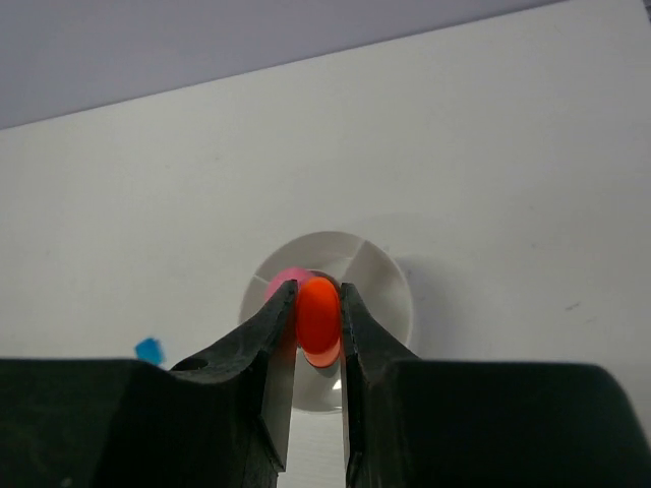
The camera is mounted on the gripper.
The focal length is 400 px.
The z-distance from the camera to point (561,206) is 38 centimetres.
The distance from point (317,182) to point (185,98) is 29 centimetres.
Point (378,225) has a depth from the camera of 44 centimetres.
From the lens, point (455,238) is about 41 centimetres away.
